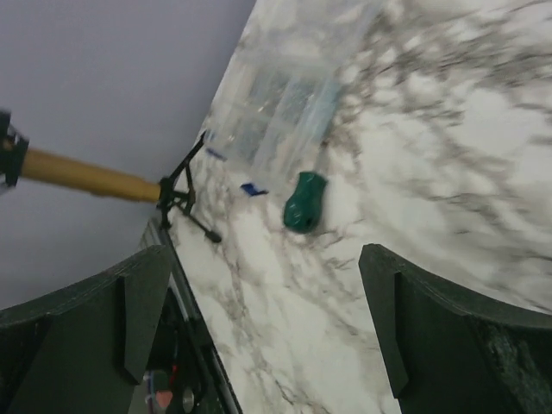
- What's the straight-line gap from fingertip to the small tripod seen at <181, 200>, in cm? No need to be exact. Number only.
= 42
